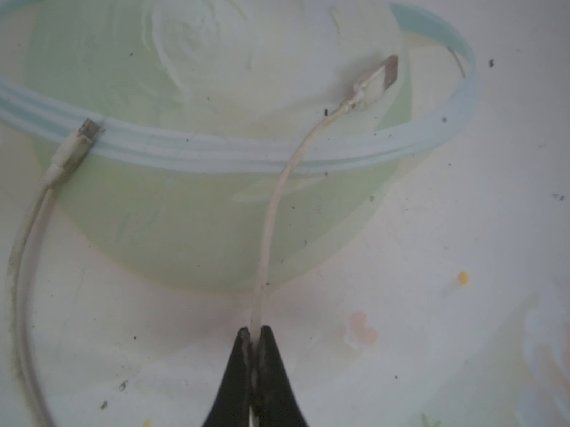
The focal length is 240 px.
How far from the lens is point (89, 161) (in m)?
0.103

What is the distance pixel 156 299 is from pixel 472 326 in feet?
0.521

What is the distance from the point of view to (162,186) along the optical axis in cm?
10.9

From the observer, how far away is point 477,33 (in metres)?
0.147

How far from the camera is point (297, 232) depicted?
12.1 centimetres

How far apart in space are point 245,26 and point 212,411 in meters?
0.151

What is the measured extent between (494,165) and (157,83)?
0.182 meters

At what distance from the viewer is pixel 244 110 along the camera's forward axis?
0.389 feet

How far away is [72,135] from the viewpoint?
0.101 meters

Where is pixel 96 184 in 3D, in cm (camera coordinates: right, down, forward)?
(-8.9, -1.3, 10.3)

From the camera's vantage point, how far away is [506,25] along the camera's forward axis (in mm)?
150

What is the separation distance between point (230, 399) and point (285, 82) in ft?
0.413

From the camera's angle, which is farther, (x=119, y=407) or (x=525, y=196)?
(x=525, y=196)

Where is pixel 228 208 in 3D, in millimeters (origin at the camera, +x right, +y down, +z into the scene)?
(-28, -3, 115)

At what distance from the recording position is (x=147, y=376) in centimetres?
10.5

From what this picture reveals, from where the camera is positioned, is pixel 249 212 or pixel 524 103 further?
pixel 524 103
